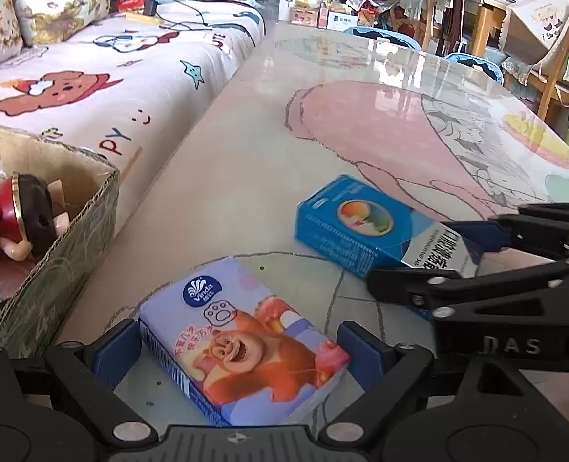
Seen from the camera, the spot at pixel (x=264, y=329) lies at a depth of 13cm.
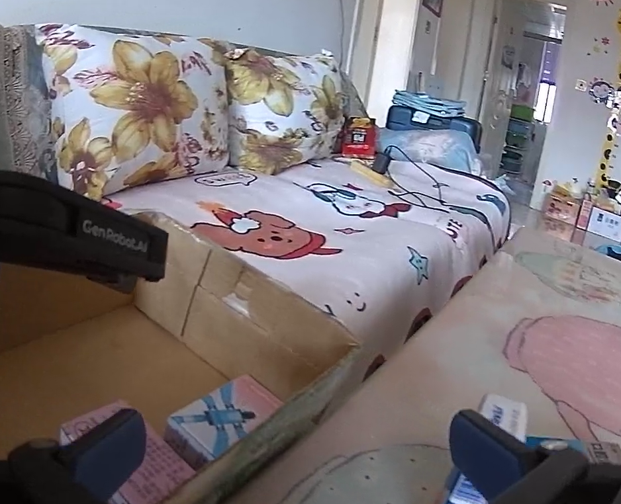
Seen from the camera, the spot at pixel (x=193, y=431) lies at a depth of 24cm.
